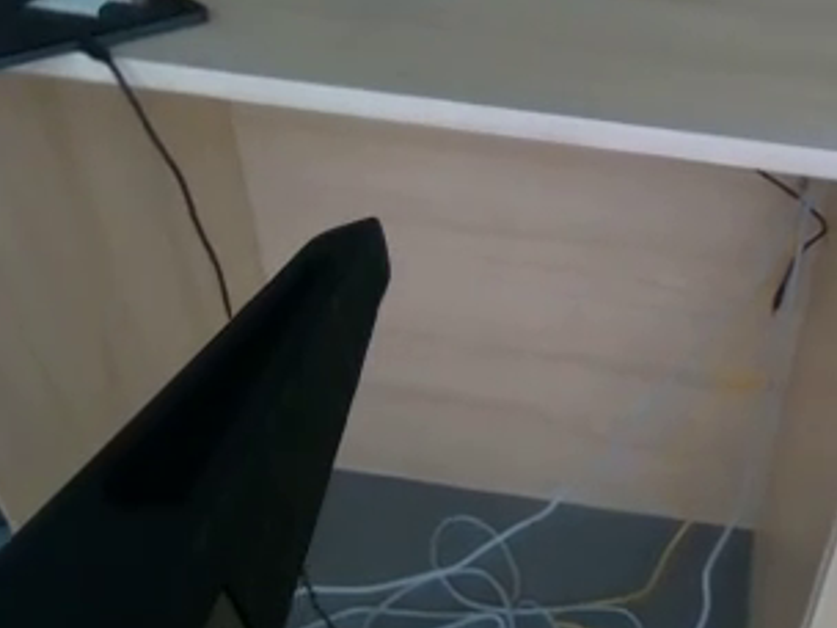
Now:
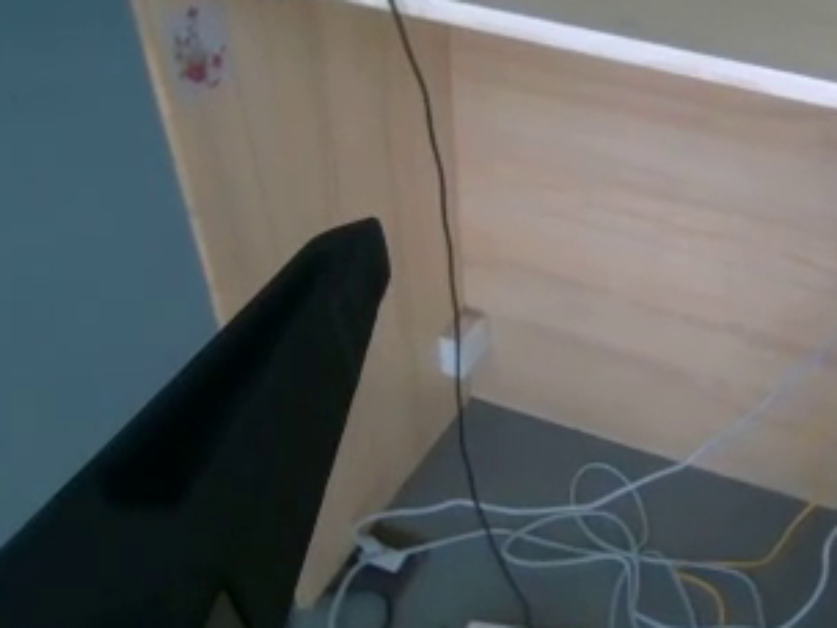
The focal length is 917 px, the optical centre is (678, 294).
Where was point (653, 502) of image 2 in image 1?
[522, 549]
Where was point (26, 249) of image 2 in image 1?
out of view
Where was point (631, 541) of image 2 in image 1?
[503, 595]
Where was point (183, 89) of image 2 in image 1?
out of view
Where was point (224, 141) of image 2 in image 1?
out of view
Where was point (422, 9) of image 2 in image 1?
[158, 80]
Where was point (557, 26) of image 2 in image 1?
[327, 89]
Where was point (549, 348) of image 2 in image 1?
[386, 404]
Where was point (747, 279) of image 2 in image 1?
[589, 307]
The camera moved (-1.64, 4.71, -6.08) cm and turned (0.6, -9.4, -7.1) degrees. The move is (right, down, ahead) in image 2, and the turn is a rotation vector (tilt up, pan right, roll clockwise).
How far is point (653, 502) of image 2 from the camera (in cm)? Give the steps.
In image 1: (522, 549)
Lens distortion: small
With the camera's turn undone = (522, 549) rotated by (-0.6, 9.4, 7.1) degrees = (643, 543)
Disparity in y = 543 - 502 = 41 px
Pixels from centre = 543 - 294 = 249 px
Depth = (focal length × move down - pixels from centre × move ahead) / disparity = (917 × 4.71 - 249 × (-6.08)) / 41 = (4319.07 - (-1513.92)) / 41 = 5832.99 / 41 = 142.3 cm
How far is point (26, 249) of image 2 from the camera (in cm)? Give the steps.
In image 1: out of view, so can't triangulate
Depth ≈ 169.8 cm
